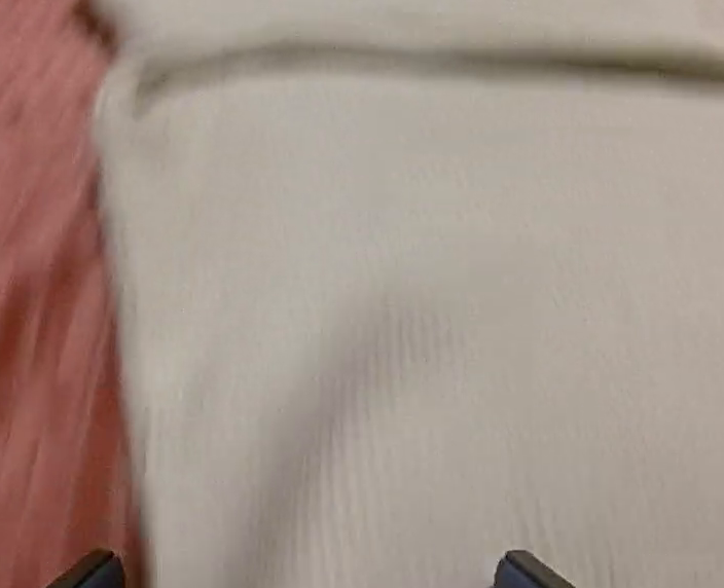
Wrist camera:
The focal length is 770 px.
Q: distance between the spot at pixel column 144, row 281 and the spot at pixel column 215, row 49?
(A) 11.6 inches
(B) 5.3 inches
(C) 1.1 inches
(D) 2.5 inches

(B) 5.3 inches

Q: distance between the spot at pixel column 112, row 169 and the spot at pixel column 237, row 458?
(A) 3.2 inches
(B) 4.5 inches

(B) 4.5 inches

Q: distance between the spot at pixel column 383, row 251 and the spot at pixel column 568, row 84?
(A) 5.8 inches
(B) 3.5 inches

(A) 5.8 inches

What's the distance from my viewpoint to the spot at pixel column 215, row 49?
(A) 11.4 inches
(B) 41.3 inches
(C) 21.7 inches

(A) 11.4 inches

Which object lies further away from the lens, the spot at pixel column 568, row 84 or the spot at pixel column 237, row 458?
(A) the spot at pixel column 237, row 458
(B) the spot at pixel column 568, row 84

(B) the spot at pixel column 568, row 84

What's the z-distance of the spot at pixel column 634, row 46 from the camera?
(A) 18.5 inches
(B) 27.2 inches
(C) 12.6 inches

(C) 12.6 inches

